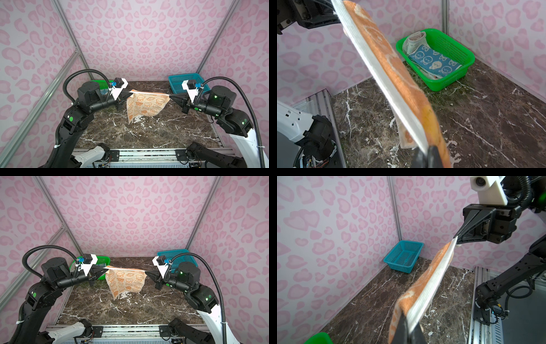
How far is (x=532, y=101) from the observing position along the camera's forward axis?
63.0cm

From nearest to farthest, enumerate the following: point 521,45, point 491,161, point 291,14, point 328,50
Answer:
point 291,14
point 491,161
point 521,45
point 328,50

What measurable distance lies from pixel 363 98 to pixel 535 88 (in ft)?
2.430

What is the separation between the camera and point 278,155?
0.660 m

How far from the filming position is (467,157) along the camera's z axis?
54.7cm

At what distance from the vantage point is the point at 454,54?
822 mm

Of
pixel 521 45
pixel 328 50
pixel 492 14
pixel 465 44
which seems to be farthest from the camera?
pixel 465 44

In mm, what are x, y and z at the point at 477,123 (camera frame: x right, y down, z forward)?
(243, 130, 612)

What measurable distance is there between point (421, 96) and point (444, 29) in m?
0.967

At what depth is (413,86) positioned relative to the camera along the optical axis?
0.118 meters

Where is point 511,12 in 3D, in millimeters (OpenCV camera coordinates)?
(401, -265, 606)

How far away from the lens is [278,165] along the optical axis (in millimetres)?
635

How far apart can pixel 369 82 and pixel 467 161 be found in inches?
21.14

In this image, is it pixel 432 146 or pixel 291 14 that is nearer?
pixel 432 146

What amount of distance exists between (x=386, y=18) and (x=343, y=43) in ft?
0.754

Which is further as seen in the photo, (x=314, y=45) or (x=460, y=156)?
(x=314, y=45)

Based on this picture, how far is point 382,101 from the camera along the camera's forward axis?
75.1 cm

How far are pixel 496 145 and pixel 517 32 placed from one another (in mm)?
414

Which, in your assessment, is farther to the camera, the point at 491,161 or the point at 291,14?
the point at 491,161

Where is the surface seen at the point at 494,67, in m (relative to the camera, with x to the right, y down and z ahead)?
(0.416, -0.077, 0.797)

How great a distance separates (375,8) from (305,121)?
0.504 meters

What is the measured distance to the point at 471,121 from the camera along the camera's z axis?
0.622 meters

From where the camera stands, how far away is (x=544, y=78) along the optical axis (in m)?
0.614
